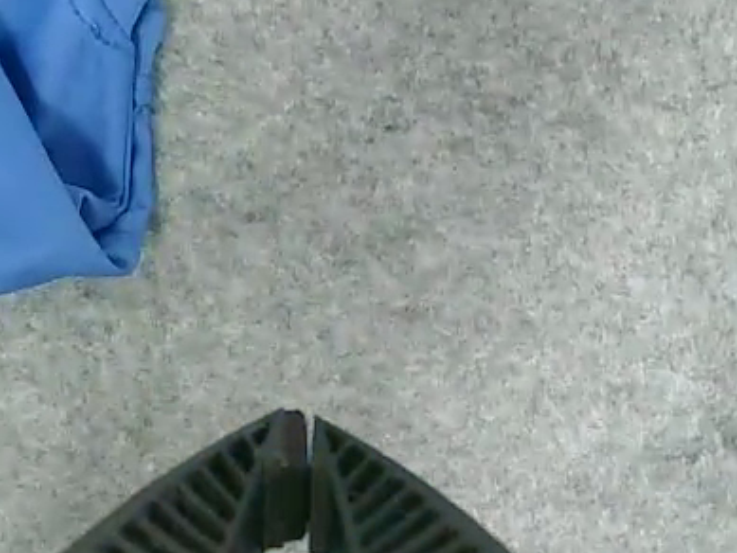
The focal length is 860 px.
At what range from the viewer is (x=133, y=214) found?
26.8cm

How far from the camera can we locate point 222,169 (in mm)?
277

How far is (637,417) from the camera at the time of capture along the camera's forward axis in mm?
315

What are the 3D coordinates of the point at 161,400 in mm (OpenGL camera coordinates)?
(-67, -40, -275)

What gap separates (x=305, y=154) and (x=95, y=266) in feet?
0.251

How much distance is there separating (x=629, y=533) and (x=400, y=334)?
0.114m

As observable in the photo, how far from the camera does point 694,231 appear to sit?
0.319 meters

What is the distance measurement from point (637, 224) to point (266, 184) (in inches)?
5.27

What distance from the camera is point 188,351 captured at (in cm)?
27.6

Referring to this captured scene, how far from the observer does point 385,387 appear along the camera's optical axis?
0.292m

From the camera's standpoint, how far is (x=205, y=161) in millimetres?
276

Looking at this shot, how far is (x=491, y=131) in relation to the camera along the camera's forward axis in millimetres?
298

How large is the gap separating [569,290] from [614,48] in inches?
3.44

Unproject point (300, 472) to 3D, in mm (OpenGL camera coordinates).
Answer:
(-10, -28, -123)

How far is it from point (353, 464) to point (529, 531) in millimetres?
204

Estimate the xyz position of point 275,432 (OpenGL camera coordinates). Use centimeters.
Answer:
(-1.4, -2.3, -12.7)

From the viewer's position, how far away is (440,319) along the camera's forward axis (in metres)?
0.295

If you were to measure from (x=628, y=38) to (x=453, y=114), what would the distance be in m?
0.071
